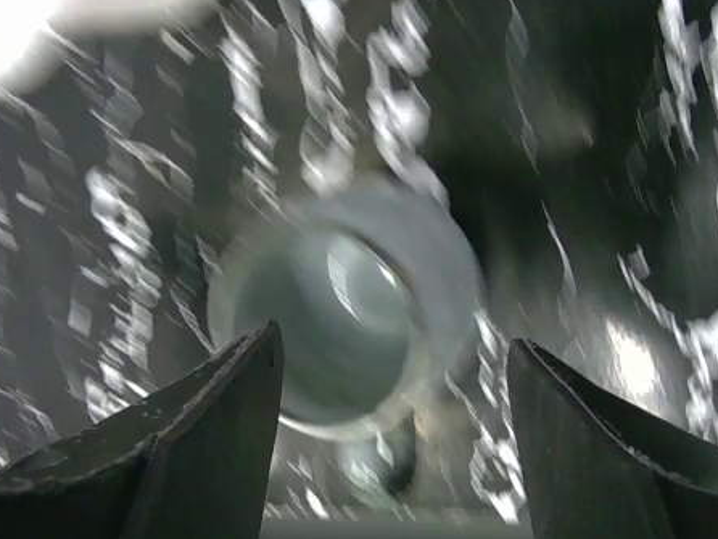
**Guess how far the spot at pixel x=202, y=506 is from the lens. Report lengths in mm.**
94

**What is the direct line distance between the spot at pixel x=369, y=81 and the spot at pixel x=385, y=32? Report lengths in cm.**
2.1

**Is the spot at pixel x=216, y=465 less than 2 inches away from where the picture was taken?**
no

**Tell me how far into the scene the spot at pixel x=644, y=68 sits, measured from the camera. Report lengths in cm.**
23.8

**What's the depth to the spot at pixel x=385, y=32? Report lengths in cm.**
27.2

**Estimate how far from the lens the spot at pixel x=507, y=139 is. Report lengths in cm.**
26.4

